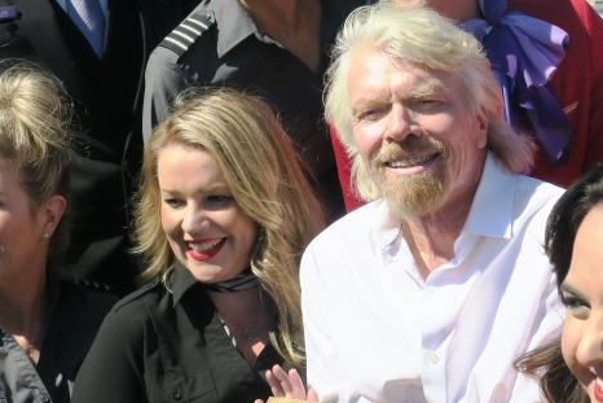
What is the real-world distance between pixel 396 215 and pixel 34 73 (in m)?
1.67

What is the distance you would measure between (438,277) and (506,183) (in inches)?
11.9

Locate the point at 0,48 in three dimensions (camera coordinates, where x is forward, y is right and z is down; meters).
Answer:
(4.58, -1.07, -0.54)

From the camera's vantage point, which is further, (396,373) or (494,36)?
(494,36)

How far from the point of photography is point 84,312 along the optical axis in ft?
12.8

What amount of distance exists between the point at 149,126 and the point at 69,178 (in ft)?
1.03

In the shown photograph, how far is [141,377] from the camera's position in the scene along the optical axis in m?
3.46

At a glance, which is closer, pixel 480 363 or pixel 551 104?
pixel 480 363

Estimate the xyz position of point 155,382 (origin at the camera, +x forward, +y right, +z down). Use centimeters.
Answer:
(343, -39, 48)

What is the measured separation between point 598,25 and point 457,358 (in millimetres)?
1725

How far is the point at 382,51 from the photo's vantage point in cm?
324

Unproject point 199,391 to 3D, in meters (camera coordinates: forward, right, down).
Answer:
(3.40, -0.27, 0.50)

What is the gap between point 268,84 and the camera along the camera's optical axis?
171 inches

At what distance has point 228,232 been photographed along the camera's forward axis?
3.55 meters

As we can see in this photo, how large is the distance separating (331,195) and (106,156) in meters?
0.88

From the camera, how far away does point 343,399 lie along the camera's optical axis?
3177 millimetres

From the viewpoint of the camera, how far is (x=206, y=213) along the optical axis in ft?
11.7

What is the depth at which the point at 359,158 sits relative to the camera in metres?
3.32

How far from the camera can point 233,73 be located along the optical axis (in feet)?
14.1

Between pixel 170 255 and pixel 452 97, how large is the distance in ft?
3.15

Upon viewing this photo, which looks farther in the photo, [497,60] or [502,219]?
[497,60]
